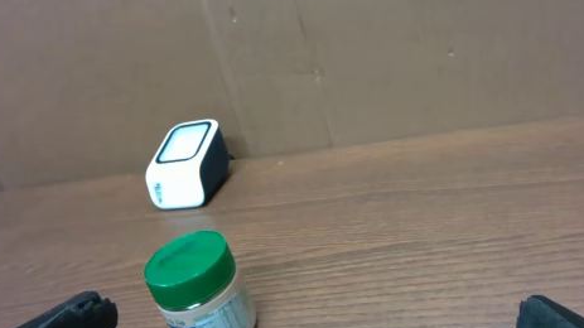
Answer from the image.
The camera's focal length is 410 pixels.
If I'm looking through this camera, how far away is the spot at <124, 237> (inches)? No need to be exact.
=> The camera is 22 in from the spot at <124, 237>.
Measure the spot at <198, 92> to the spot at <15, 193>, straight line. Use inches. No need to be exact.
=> Estimated: 19 in.
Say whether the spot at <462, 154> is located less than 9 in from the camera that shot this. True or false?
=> False
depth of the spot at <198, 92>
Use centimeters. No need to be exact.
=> It's about 68 cm away.
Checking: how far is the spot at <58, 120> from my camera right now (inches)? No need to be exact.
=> Maybe 32 in.
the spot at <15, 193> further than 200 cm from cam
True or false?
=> False
